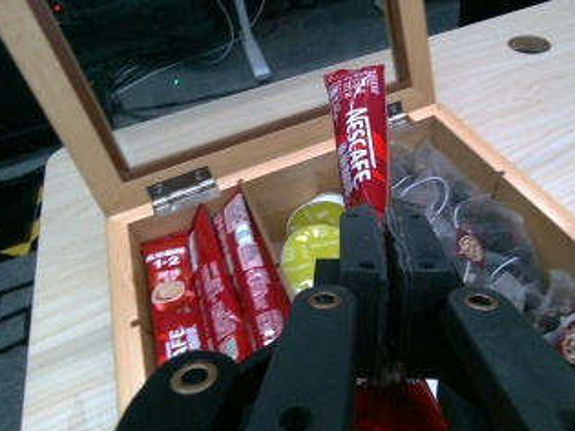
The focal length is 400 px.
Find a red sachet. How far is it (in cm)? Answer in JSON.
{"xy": [356, 86], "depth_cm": 15.9}
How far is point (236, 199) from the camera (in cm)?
23.1
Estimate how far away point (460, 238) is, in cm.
21.3
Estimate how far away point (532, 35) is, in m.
0.496
